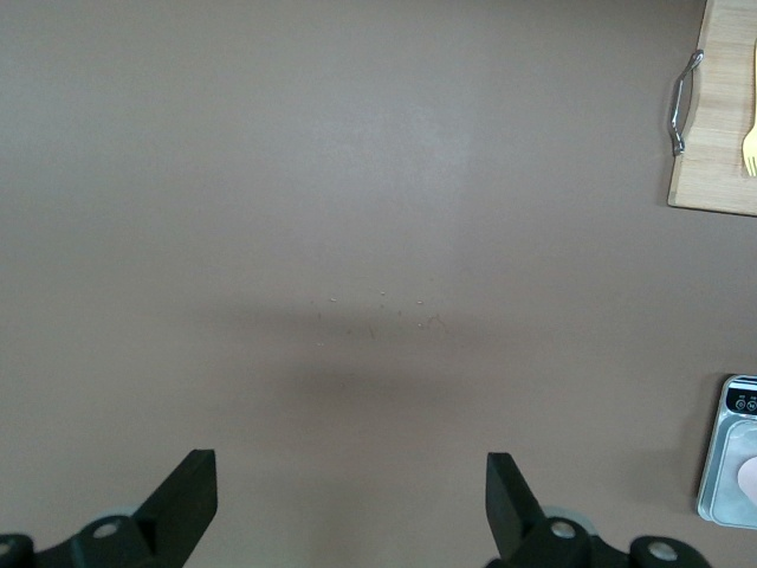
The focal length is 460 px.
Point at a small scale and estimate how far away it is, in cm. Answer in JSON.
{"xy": [726, 503], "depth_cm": 58.5}
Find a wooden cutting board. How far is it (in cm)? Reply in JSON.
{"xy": [711, 180], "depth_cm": 55.3}
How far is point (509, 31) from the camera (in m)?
0.535
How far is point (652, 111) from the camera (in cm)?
54.7
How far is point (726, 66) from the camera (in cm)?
53.4
